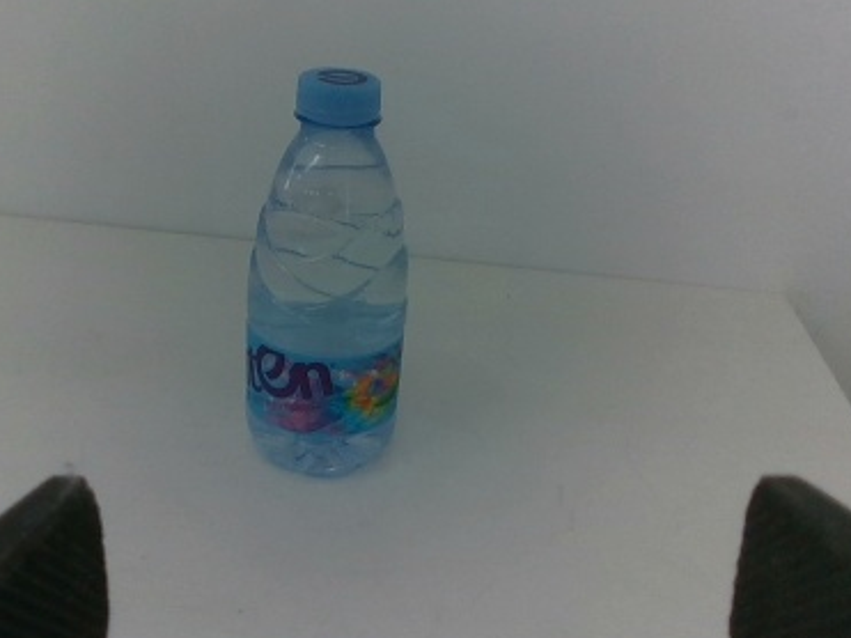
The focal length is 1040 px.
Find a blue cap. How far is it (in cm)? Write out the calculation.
Pixel: (338, 92)
Endpoints: (297, 97), (379, 97)
Size in pixels = 379 - 297 = 82 px
Physical size ~ 3.0 cm
Depth = focal length * physical size / size in pixels = 1040 * 3.0 / 82 = 38.0 cm
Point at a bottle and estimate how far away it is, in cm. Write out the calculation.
Pixel: (329, 258)
Endpoints: (318, 476), (337, 70)
Size in pixels = sqrt((337 - 318)**2 + (476 - 70)**2) = 406 px
Physical size ~ 16.7 cm
Depth = focal length * physical size / size in pixels = 1040 * 16.7 / 406 = 42.8 cm
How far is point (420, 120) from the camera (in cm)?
63.4
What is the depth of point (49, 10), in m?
0.623
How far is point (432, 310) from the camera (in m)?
0.597
